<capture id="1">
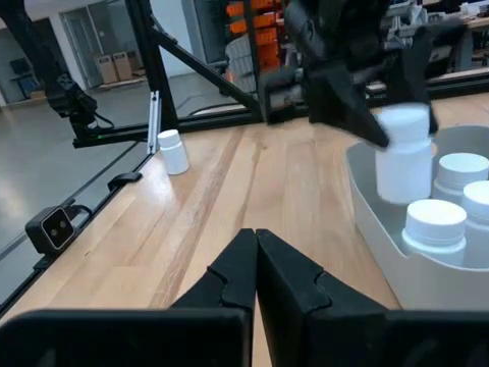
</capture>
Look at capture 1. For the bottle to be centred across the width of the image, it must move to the left.
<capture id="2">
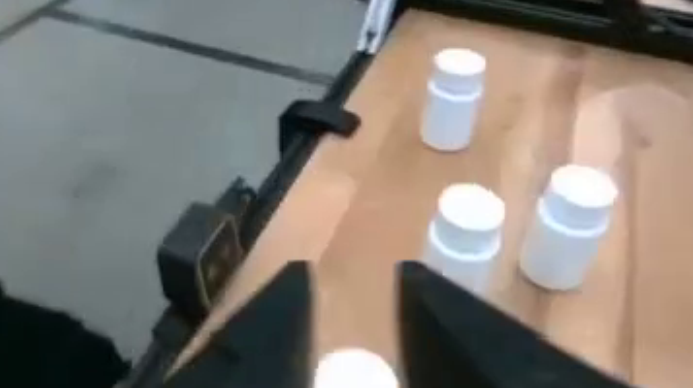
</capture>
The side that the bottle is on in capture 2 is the right.
